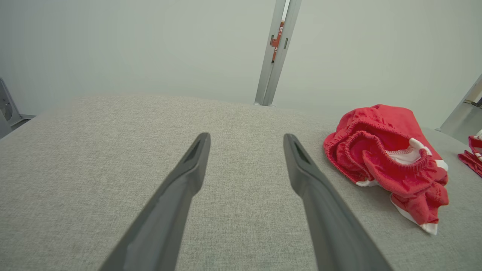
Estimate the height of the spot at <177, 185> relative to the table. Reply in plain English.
It's 12.5 cm up.
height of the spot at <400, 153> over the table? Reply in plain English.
Its height is 5.9 cm.
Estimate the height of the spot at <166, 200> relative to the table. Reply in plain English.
It's 12.5 cm up.
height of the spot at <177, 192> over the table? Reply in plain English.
Its height is 12.5 cm.
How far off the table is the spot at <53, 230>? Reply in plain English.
It's 0.0 cm up.
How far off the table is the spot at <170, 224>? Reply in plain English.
Its height is 12.3 cm.
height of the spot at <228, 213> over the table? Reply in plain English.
It's 0.0 cm up.
